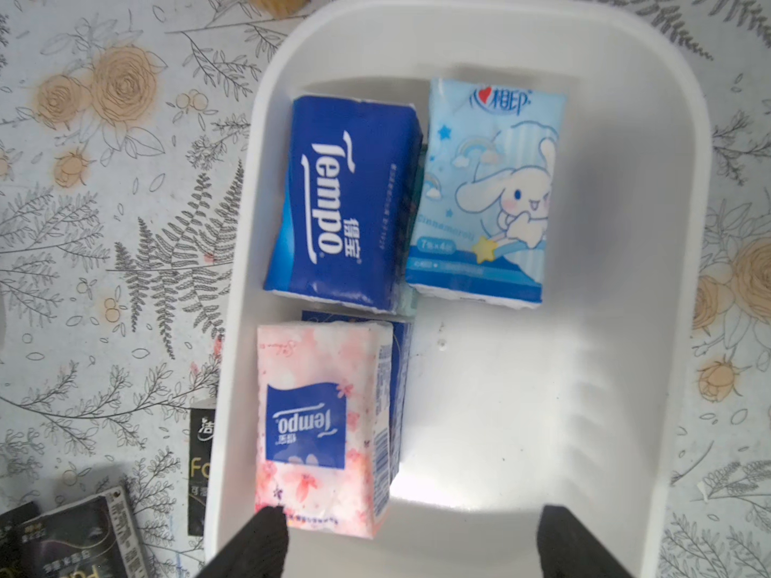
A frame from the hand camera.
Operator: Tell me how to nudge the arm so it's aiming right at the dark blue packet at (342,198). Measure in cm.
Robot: I'd say 3cm to the left and 7cm up.
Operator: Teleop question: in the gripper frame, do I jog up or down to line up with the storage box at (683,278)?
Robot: In gripper coordinates, the vertical direction toward the storage box at (683,278) is up.
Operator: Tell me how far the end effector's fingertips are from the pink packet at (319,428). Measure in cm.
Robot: 5cm.
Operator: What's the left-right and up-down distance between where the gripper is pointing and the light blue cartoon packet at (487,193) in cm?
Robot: The move is 3cm to the right and 7cm up.
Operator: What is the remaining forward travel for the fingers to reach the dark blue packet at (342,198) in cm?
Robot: 7cm forward.
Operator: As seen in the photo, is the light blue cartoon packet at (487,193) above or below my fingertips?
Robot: The light blue cartoon packet at (487,193) appears above the fingertips in the photo.
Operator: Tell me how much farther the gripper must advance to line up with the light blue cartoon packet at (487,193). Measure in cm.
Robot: Something like 7cm.
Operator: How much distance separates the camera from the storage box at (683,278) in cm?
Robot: Around 12cm.
